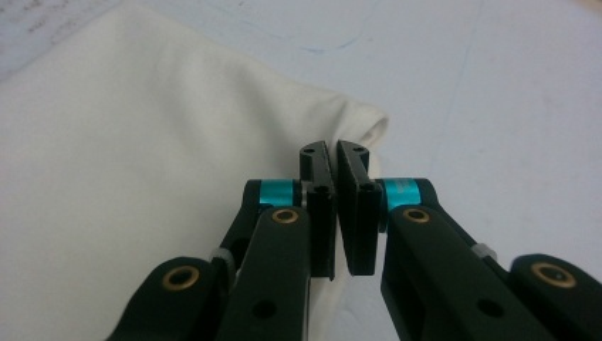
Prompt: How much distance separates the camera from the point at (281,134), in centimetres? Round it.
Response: 15

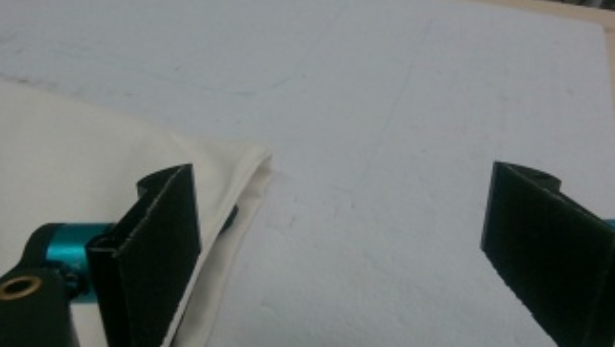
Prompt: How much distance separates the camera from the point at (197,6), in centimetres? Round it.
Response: 35

